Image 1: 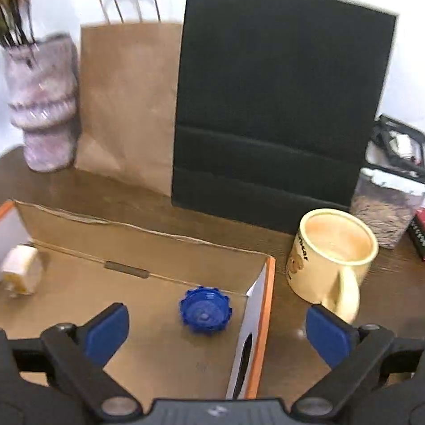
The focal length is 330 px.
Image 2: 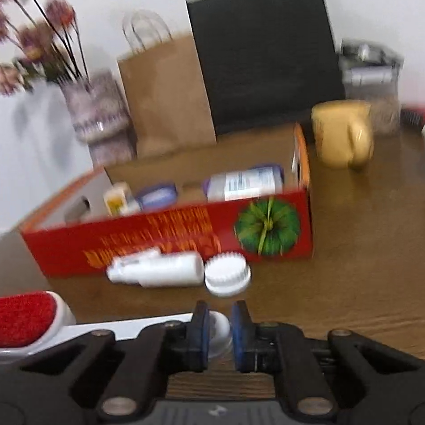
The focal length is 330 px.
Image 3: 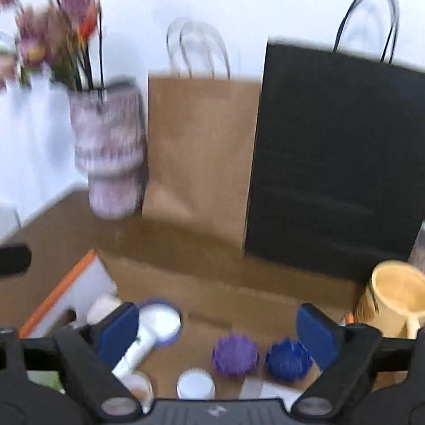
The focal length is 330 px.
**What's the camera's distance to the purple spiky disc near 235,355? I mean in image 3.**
Depth: 0.359 m.

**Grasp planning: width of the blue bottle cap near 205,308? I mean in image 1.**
Roughly 0.056 m.

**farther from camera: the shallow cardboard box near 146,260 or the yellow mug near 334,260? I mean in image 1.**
the shallow cardboard box

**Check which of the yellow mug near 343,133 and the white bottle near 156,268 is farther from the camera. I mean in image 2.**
The more distant is the yellow mug.

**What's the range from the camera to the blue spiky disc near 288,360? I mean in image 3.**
Close to 0.356 m.

